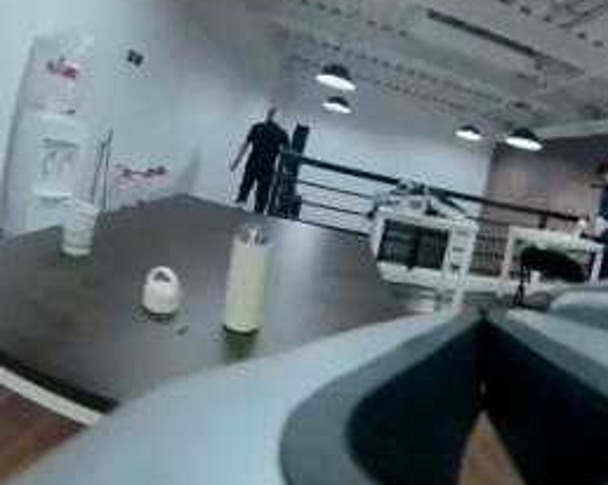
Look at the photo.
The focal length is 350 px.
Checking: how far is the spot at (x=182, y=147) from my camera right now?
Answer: about 415.7 centimetres
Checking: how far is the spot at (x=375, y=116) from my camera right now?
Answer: about 528.6 centimetres
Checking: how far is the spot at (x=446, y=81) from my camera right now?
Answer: about 462.7 centimetres
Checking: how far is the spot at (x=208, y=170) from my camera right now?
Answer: about 512.6 centimetres
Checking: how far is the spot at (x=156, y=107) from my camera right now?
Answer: about 337.3 centimetres
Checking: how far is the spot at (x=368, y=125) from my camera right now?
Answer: about 534.9 centimetres
